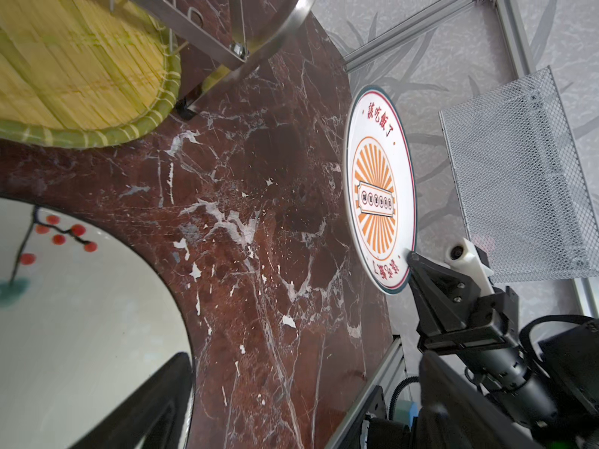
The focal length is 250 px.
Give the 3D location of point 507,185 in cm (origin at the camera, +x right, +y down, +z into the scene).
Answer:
(44.8, -8.0, 53.0)

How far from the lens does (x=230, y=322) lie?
0.748 ft

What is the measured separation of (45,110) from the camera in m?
0.14

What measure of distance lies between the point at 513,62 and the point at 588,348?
22.34 inches

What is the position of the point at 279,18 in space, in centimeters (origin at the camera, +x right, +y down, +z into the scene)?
(-1.3, -12.3, 16.1)

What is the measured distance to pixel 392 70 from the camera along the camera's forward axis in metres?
0.68

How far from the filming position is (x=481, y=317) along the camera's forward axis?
23.7cm

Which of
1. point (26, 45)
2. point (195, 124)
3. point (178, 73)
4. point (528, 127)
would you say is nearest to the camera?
point (26, 45)

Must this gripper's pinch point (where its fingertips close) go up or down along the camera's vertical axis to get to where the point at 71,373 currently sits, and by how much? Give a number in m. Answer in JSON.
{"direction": "down", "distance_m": 0.021}

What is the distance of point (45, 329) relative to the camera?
12.7cm

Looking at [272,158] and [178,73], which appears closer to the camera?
[178,73]

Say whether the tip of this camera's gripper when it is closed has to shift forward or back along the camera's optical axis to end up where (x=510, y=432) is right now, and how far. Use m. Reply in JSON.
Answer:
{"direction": "back", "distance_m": 0.036}

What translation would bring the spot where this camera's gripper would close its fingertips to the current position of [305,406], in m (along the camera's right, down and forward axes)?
(0.006, 0.146, 0.198)

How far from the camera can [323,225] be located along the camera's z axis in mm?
411

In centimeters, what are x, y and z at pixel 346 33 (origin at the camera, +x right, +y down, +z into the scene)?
(12.3, -46.7, 65.4)

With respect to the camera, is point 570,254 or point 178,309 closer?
point 178,309

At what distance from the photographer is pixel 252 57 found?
0.576ft

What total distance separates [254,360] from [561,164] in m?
0.64

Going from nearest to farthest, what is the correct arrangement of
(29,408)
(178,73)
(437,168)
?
1. (29,408)
2. (178,73)
3. (437,168)

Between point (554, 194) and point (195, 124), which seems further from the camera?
point (554, 194)

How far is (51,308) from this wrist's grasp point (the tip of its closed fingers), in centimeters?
13.2

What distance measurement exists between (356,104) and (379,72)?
0.62 metres

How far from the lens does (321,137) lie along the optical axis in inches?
18.54

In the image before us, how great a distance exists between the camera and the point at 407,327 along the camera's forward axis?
2.118 feet

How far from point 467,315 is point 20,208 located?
1.086ft

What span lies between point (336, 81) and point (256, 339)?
569mm

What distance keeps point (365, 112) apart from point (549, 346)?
0.28m
